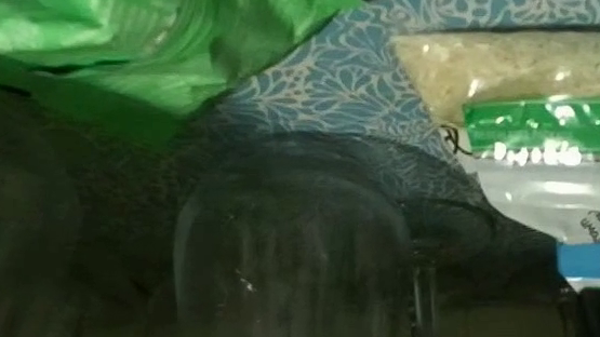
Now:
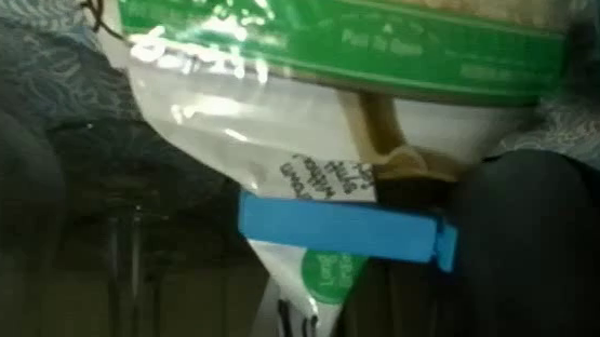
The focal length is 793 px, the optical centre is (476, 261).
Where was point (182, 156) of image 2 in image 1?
[463, 223]
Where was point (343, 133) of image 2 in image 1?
out of view
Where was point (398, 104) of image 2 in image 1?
out of view
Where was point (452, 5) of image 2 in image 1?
out of view
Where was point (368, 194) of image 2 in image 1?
out of view
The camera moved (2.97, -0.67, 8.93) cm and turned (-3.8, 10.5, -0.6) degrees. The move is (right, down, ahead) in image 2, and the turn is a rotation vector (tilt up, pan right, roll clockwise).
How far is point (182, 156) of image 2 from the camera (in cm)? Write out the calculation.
In image 1: (463, 223)
Lens distortion: small
With the camera's turn undone = (463, 223) rotated by (3.8, -10.5, 0.6) degrees = (316, 168)
Shift in x = 316 - 182 = 134 px
Pixels from centre = 316 - 476 = -160 px
Depth = (focal length * move right - pixels from centre * move ahead) / shift = (793 * 2.97 - (-160) * 8.93) / 134 = (2355.21 - (-1428.8)) / 134 = 3784.01 / 134 = 28.2 cm
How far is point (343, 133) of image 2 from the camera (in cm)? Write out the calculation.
In image 1: out of view, so can't triangulate
Depth by eye ≈ 18.4 cm
